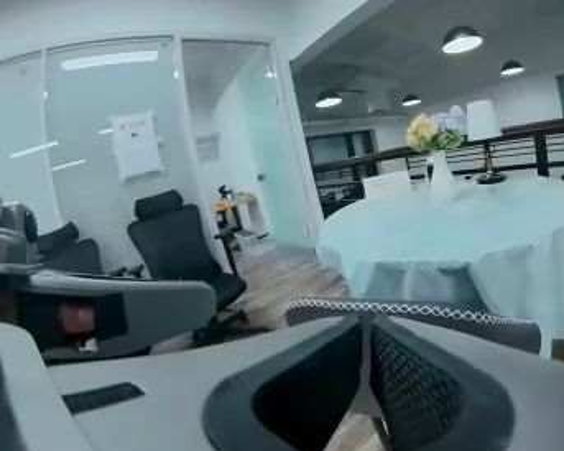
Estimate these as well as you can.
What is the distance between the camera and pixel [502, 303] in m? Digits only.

0.39

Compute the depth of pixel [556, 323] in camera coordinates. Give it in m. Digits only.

0.36

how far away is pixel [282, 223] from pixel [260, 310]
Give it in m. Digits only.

1.28

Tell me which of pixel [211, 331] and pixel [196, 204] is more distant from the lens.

pixel [196, 204]

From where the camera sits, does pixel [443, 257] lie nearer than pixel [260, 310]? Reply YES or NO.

YES

